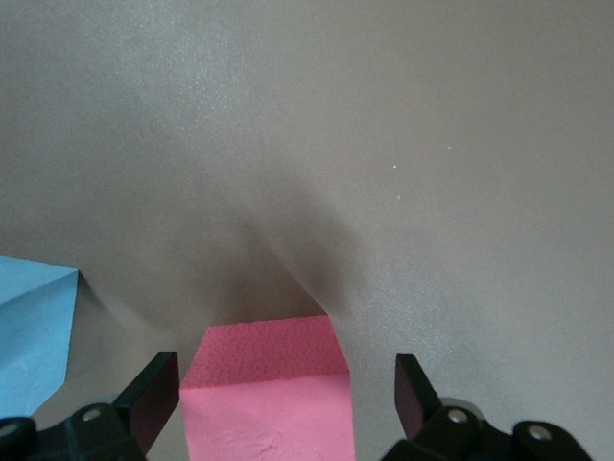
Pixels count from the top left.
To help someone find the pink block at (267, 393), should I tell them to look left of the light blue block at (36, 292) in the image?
no
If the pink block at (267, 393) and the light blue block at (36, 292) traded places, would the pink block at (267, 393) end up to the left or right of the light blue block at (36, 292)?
left
